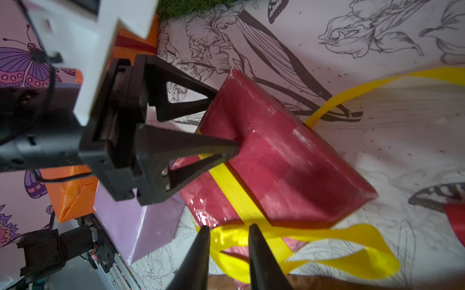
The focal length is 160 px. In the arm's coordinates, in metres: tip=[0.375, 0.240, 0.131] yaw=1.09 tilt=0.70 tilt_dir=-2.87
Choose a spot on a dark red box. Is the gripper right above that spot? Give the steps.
Dark red box: pixel (289, 155)
Going straight down, the gripper lands at: (256, 210)
Gap right in the picture: about 0.027 m
Gap up in the picture: about 0.042 m
Picture right, in the arm's axes = (cos(yaw), sin(yaw)) = (cos(1.09), sin(1.09)) = (0.462, 0.887)
Picture up, in the arm's axes = (-sin(yaw), cos(yaw)) = (-0.887, 0.462)
Move = gap right * picture right + gap up * picture up = 0.027 * (0.462, 0.887) + 0.042 * (-0.887, 0.462) = (-0.025, 0.043) m
Goal = tip + move = (0.375, 0.240) + (-0.025, 0.043) = (0.350, 0.283) m
Distance to move = sqrt((-0.025)^2 + 0.043^2) = 0.050 m
Lined up (within 0.02 m)? 0.050 >= 0.02, so no
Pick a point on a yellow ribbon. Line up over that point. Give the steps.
Yellow ribbon: pixel (234, 186)
Going straight down, the gripper lands at: (256, 210)
Gap right in the picture: about -0.020 m
Gap up in the picture: about 0.016 m
Picture right, in the arm's axes = (cos(yaw), sin(yaw)) = (cos(1.09), sin(1.09)) = (0.462, 0.887)
Picture up, in the arm's axes = (-sin(yaw), cos(yaw)) = (-0.887, 0.462)
Move = gap right * picture right + gap up * picture up = -0.020 * (0.462, 0.887) + 0.016 * (-0.887, 0.462) = (-0.023, -0.010) m
Goal = tip + move = (0.375, 0.240) + (-0.023, -0.010) = (0.352, 0.230) m
Distance to move = sqrt((-0.023)^2 + (-0.010)^2) = 0.025 m
Lined up to begin with (within 0.02 m)? 0.025 >= 0.02, so no
